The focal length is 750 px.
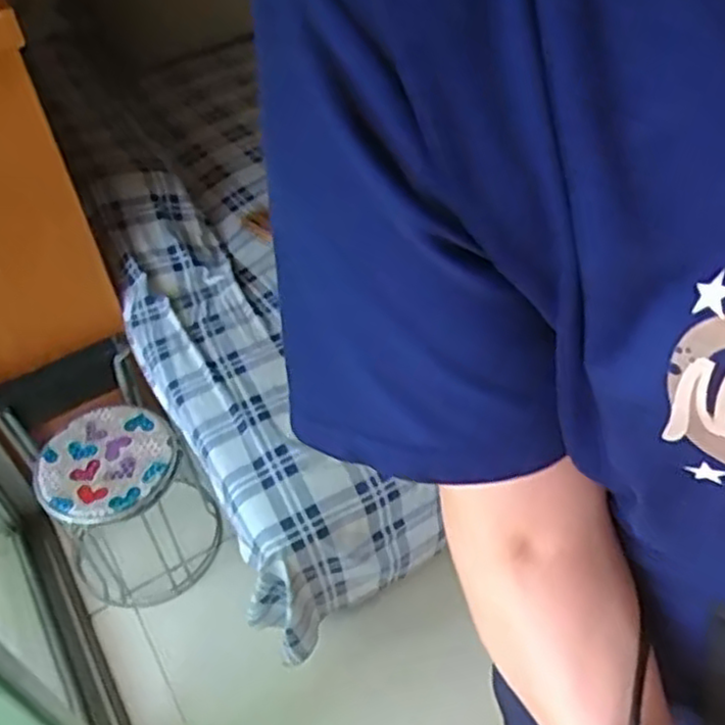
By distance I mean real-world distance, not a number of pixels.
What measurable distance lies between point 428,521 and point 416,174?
3.303ft

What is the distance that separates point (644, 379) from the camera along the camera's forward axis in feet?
0.754

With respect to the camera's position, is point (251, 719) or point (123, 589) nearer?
point (251, 719)

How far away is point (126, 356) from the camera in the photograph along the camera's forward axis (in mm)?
1474

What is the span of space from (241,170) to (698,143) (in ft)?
5.298

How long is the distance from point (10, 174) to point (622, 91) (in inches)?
53.30

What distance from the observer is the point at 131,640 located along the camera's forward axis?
1.380 m

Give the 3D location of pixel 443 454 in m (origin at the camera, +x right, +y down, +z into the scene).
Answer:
(0.033, 0.038, 0.308)

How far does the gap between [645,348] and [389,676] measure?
1244 millimetres

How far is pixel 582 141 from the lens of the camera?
0.194m

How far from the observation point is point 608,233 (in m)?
0.206

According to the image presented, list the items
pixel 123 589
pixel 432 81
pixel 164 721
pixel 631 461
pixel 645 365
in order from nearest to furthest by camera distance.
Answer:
pixel 432 81 < pixel 645 365 < pixel 631 461 < pixel 164 721 < pixel 123 589

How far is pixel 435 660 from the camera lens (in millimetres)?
1344

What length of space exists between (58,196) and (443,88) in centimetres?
140.4

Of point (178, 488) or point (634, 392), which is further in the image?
point (178, 488)

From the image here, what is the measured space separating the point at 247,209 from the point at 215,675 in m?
0.918

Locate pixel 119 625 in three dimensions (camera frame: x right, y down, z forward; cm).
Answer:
(-45.4, 49.3, 140.7)

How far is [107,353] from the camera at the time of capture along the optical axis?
1496 mm

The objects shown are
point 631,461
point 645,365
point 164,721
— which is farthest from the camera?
point 164,721

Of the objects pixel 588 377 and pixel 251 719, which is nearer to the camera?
pixel 588 377

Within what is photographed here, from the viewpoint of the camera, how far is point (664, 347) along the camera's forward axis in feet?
0.722

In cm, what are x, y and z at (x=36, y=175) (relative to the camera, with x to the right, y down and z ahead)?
(-60.5, -34.7, 139.3)

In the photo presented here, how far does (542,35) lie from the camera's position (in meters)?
0.185
